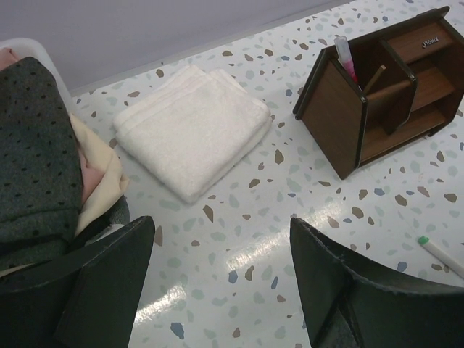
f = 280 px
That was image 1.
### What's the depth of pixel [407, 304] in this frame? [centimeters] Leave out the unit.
5.0

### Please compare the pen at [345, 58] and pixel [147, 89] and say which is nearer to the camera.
pen at [345, 58]

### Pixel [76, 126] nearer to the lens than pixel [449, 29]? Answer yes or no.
Yes

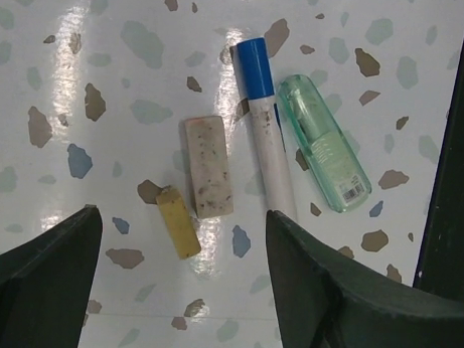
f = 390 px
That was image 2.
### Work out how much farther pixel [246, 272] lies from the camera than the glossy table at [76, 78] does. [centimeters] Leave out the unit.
4.6

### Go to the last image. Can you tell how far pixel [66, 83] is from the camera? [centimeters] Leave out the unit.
19.4

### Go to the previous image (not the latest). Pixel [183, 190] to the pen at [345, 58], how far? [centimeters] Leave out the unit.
25.4

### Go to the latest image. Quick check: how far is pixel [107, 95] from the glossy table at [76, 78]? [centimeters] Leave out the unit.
1.7

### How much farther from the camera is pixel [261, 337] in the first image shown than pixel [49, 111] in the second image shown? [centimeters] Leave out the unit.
13.9

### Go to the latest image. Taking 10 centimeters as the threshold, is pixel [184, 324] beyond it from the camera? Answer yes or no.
Yes

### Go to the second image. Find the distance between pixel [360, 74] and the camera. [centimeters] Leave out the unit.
23.4

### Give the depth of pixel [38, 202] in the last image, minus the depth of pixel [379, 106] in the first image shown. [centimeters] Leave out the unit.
-15.2

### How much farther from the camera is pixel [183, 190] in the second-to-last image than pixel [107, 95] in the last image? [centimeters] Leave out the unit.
17.7

